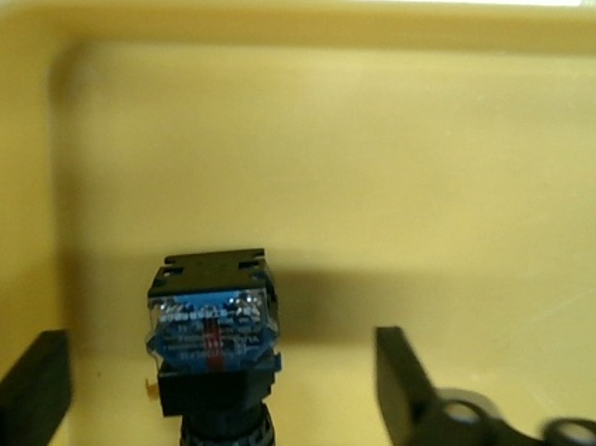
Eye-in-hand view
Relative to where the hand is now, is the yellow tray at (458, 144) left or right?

right

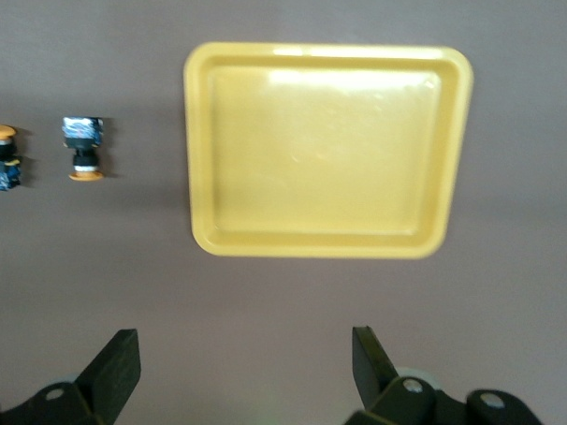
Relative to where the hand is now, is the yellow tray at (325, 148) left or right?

right

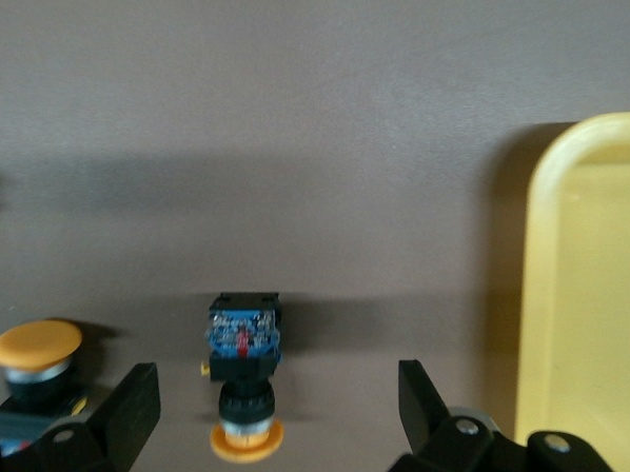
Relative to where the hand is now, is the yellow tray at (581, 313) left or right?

right

